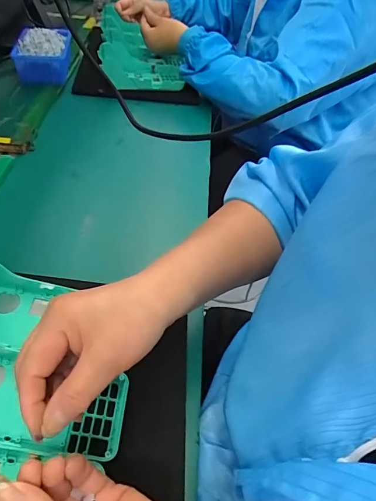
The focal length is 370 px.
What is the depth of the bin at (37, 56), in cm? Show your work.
Endpoints: (10, 56), (71, 56)
Real span: about 12.3 cm
Apparent span = 71 - 10 = 61 px
Depth = focal length * real span / apparent span = 370 * 12.3 / 61 = 74.6 cm
